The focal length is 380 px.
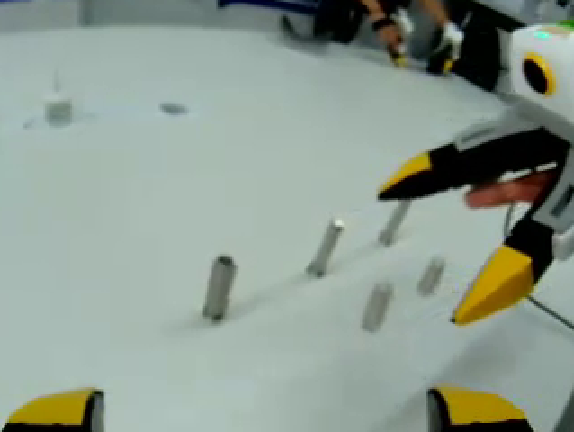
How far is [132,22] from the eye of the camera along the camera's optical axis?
0.911 m

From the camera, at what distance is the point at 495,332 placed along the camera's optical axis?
0.328 m

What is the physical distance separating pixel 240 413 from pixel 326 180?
0.312 meters

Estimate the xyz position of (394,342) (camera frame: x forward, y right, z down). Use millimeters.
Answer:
(290, 89, 102)

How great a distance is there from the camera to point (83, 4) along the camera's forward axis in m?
0.797

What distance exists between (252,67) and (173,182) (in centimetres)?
49.3

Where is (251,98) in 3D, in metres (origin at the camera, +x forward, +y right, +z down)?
(0.627, -0.059, -0.200)

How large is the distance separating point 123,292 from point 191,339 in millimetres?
63

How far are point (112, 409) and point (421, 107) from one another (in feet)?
3.082

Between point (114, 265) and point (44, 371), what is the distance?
106 mm

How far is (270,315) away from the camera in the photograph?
0.282 metres

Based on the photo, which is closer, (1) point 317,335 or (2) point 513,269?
(2) point 513,269

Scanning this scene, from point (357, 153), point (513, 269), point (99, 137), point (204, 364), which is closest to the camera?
point (513, 269)

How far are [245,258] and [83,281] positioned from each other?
0.136 metres

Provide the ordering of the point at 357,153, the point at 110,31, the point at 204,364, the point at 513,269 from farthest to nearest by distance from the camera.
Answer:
the point at 110,31 > the point at 357,153 > the point at 204,364 > the point at 513,269

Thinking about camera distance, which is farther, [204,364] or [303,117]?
[303,117]

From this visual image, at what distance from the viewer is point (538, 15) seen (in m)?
2.007

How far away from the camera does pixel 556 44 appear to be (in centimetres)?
15.1

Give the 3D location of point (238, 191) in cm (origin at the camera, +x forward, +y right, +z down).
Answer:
(39.9, -5.1, -2.6)

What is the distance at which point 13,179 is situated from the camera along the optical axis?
315 mm

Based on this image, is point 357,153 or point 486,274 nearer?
point 486,274

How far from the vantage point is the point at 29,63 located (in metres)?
0.556

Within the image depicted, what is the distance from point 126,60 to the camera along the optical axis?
65.2cm
